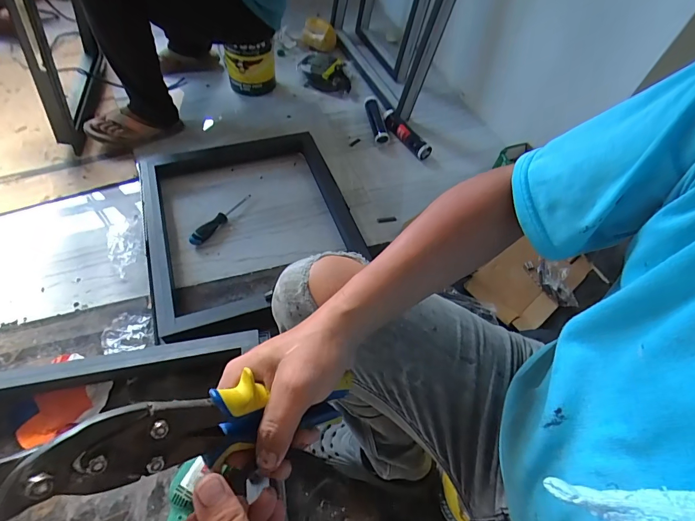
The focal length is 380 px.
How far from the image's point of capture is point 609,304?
262 millimetres

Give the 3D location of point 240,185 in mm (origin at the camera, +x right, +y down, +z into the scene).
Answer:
(-301, -213, 1066)

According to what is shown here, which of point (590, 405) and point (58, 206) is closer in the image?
point (590, 405)

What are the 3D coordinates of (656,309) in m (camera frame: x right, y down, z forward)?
(0.189, 0.030, 0.231)

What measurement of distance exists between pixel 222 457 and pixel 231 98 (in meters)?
1.429

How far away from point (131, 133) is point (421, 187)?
0.873 m

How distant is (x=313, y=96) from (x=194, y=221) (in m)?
0.673

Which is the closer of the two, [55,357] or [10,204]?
[55,357]

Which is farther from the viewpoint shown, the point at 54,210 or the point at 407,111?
the point at 407,111

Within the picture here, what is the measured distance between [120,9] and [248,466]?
1.096 m

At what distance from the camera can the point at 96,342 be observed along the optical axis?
0.780 metres

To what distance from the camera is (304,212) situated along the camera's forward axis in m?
1.038

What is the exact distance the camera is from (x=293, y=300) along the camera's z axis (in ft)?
1.314

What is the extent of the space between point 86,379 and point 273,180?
25.72 inches

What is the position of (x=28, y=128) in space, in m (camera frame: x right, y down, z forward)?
(-0.959, -0.398, 1.138)

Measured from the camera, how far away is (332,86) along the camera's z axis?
4.497ft

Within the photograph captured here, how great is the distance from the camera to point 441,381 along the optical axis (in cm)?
40.6

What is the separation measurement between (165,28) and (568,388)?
144.9 cm

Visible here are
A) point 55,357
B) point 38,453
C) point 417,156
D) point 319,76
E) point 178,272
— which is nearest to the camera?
point 38,453

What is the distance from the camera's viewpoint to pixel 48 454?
0.606 ft

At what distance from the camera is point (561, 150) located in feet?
1.037

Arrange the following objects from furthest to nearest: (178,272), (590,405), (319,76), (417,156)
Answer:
(319,76), (417,156), (178,272), (590,405)

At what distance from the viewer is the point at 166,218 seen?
1.013 m
